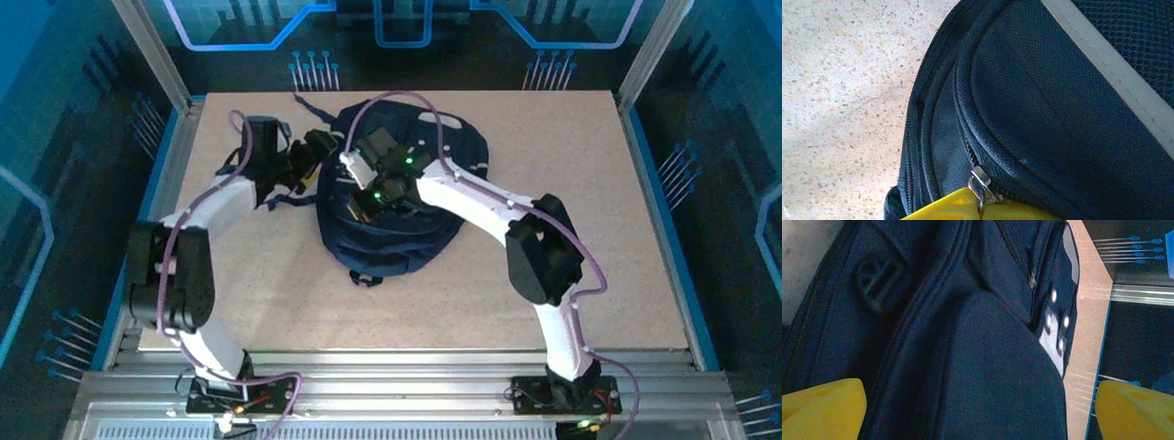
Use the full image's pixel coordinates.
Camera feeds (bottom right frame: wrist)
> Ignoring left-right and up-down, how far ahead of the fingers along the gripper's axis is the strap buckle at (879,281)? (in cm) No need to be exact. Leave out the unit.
7
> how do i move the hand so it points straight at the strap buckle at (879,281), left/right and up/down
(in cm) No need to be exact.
left: 5, then up: 1
